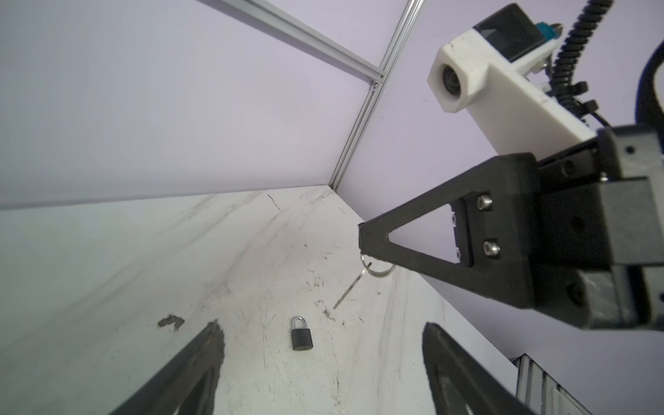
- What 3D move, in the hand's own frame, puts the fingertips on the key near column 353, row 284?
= 0.067 m right; 0.294 m down; 0.328 m forward
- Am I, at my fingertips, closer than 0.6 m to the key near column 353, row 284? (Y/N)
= Y
